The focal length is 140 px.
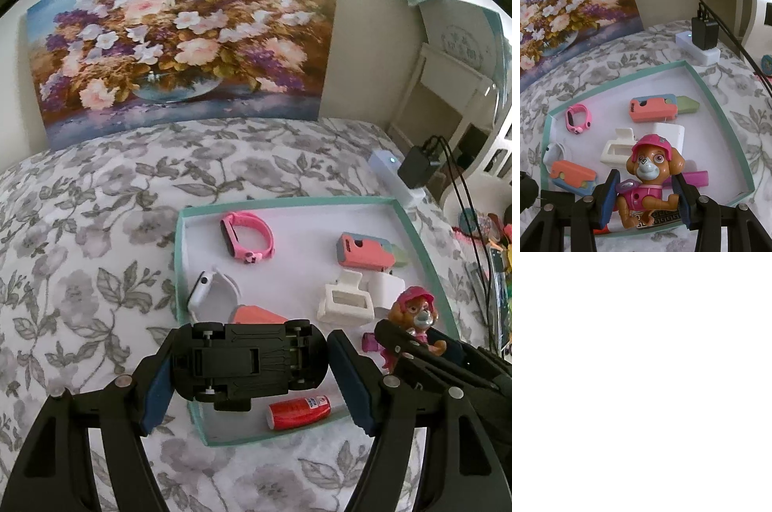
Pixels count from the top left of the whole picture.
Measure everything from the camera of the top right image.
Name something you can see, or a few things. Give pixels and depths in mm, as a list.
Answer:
- white hair clip [617, 153]: 175 mm
- pup figurine [649, 175]: 95 mm
- white power strip [708, 57]: 235 mm
- pink watch [578, 117]: 246 mm
- coral case [653, 110]: 194 mm
- teal-rimmed tray [701, 134]: 184 mm

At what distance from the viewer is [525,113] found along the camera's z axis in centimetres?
32.5

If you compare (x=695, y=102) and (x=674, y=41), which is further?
(x=674, y=41)

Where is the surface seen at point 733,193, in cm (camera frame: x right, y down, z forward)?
(11.4, 8.4, 13.7)

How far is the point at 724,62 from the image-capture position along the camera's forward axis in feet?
0.822

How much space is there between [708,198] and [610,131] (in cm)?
17.7

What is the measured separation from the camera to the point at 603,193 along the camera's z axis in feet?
0.266

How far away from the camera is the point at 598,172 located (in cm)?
18.8

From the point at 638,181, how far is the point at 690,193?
40 millimetres

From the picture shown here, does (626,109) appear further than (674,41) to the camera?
No

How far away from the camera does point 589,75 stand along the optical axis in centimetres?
30.9

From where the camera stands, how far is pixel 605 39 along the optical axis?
0.380 m

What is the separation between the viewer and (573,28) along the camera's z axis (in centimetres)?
32.1

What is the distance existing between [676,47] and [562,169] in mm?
345

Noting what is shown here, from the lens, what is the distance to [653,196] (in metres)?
0.093

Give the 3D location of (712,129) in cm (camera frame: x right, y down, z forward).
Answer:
(9.5, 0.4, 18.4)

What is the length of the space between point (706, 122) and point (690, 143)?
0.040m

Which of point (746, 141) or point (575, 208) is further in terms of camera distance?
point (746, 141)
